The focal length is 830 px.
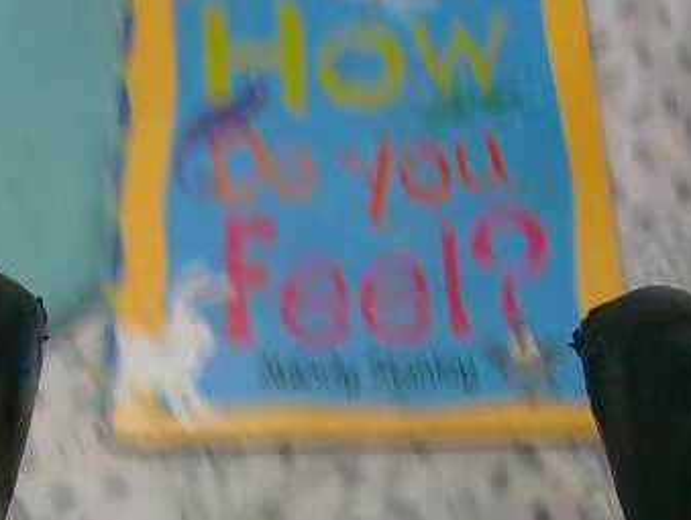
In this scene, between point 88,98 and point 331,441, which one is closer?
point 331,441

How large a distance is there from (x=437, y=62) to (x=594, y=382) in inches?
9.05

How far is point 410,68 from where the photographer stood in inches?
12.38

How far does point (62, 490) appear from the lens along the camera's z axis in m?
0.271

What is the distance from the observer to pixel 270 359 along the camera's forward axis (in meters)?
0.277

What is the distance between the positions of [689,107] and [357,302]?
0.140m

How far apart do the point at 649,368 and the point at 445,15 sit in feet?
0.840

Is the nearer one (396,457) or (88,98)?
(396,457)

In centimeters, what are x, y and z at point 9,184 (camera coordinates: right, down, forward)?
(-13.1, -2.9, 30.4)

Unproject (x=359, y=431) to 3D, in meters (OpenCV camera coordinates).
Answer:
(0.004, 0.057, 0.270)

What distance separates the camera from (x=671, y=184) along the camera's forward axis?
0.299 metres

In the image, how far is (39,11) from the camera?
332 millimetres

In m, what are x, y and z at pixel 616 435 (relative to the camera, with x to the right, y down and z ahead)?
(0.031, 0.020, 0.097)

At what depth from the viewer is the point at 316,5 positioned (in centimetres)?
32.7

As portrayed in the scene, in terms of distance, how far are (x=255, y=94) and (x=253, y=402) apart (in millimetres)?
119

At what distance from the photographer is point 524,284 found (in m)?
0.285

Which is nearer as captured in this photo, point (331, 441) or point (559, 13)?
point (331, 441)

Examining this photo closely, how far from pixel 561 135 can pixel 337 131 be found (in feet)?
0.263

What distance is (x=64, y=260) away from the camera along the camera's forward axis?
0.959ft

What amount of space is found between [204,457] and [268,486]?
2.4 centimetres

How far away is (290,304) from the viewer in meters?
0.283
